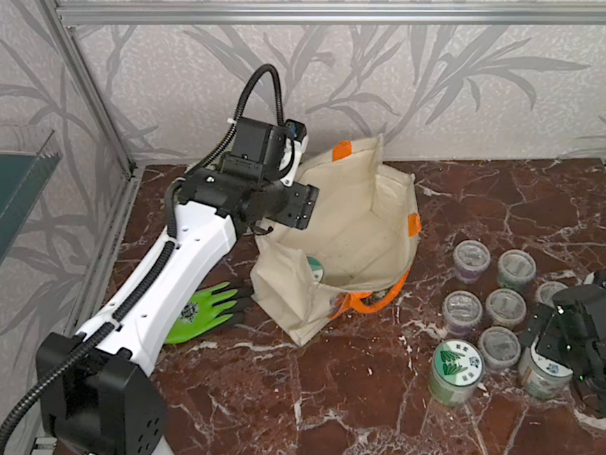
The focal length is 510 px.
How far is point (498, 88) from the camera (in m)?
1.12
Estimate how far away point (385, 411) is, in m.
0.87
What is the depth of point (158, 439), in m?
0.50
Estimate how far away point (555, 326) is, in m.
0.71
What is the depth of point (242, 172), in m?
0.63
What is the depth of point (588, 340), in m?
0.61
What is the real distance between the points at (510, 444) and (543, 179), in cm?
61.9
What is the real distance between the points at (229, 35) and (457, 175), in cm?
59.6
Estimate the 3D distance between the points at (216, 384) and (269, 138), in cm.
48.4
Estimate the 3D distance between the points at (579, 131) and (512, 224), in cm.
30.4
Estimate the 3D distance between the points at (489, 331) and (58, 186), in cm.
86.6
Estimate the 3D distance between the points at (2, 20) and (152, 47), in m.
0.26
